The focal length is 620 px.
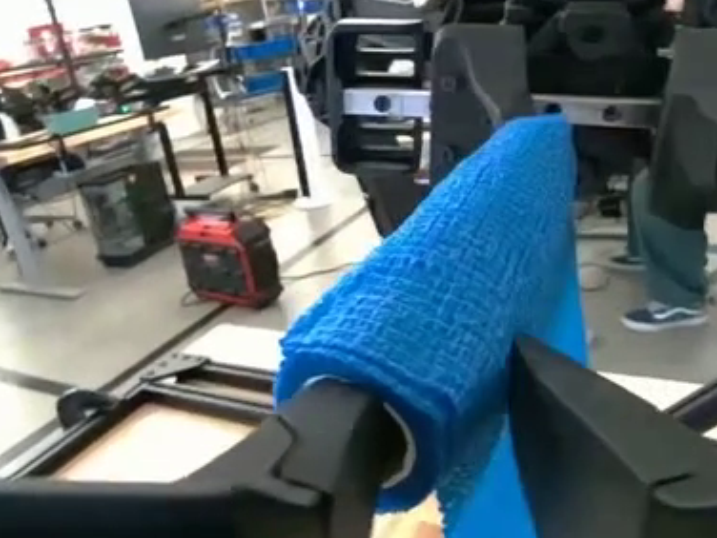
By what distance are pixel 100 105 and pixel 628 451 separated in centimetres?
393.2

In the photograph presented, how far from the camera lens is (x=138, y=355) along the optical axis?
258.8 centimetres

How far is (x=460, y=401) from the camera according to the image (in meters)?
0.086

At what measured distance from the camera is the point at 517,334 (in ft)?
0.339

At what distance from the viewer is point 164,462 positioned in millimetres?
618

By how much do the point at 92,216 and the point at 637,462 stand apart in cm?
383.7

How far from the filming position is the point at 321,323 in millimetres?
88

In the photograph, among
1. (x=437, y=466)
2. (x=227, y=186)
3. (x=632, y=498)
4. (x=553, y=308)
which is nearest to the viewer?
(x=632, y=498)

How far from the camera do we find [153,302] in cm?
309.2

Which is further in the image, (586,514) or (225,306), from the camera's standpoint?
(225,306)

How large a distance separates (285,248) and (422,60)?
10.596ft

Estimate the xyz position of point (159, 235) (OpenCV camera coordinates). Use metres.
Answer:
(-1.169, -0.197, 3.687)

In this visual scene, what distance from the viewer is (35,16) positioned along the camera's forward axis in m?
3.880

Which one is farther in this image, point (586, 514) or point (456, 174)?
point (456, 174)

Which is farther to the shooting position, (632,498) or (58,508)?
(632,498)

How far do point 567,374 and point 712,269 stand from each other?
2430 millimetres

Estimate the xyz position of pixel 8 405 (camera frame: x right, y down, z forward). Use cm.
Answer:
(-131.5, 51.3, 237.8)

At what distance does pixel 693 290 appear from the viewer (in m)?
2.029

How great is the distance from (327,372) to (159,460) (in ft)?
1.962

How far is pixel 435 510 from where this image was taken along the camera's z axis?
502 mm

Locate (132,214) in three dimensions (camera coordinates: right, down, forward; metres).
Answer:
(-1.269, -0.307, 3.529)

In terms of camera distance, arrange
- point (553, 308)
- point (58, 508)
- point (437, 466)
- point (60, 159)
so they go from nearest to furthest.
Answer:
1. point (58, 508)
2. point (437, 466)
3. point (553, 308)
4. point (60, 159)

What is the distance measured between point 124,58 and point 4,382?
7.364 ft
